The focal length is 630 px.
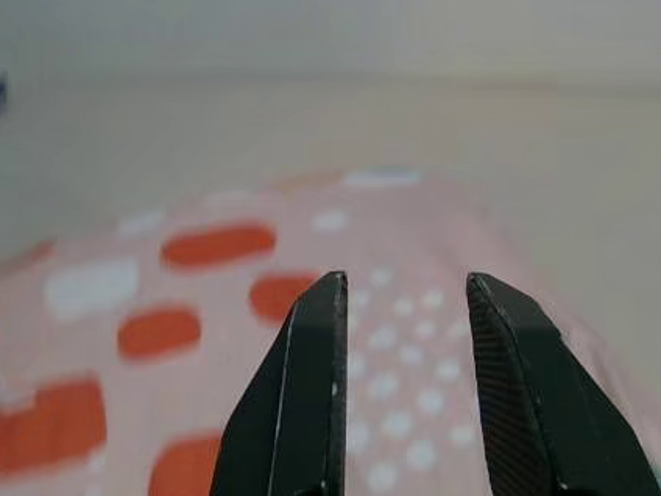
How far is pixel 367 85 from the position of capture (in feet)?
2.89

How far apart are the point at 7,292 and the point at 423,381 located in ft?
0.83

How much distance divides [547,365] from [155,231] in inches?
14.86

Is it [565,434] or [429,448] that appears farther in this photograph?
[429,448]

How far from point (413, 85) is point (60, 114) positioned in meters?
0.49

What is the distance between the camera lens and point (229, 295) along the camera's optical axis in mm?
374

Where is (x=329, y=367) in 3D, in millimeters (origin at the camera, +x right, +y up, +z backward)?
(0, -15, -82)

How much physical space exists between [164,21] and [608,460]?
0.91 meters

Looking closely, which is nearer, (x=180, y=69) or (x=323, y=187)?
(x=323, y=187)

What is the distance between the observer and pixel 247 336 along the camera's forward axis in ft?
1.16

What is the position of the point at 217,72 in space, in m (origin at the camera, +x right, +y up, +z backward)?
(-0.164, 0.255, -0.909)

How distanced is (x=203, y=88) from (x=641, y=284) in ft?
2.03

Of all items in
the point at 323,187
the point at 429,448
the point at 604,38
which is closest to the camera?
the point at 429,448

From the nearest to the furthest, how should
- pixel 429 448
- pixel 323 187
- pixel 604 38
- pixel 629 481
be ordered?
1. pixel 629 481
2. pixel 429 448
3. pixel 323 187
4. pixel 604 38

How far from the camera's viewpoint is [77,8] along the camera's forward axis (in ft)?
2.86

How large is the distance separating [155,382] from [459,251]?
0.20 m

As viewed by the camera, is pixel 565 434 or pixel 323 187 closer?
pixel 565 434

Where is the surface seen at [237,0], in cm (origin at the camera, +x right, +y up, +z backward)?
(-12.6, 33.5, -84.3)

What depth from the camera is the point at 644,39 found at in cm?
81.4

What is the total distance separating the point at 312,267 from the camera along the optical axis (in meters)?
0.39

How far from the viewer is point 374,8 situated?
82.6 centimetres

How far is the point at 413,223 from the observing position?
432mm

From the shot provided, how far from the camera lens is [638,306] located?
56.9 cm
